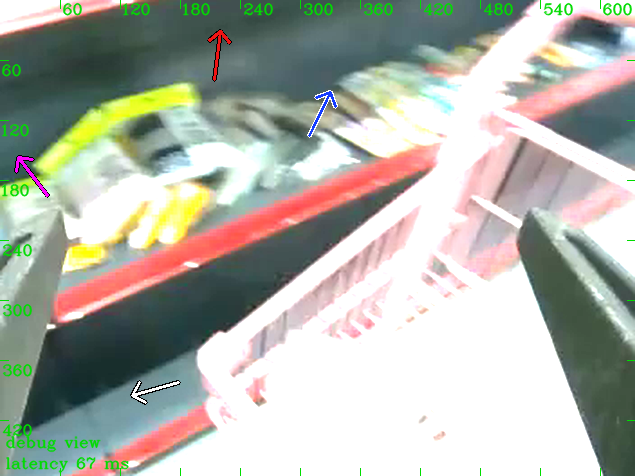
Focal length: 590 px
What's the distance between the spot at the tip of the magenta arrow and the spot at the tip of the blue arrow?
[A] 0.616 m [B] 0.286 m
A
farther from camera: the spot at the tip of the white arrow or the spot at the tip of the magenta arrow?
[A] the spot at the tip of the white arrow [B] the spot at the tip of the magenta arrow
A
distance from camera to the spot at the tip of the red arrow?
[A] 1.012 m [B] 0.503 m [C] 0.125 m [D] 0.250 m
A
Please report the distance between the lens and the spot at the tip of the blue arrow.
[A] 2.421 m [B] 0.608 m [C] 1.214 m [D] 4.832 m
C
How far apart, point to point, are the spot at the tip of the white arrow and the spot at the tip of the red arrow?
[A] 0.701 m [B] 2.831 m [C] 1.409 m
A
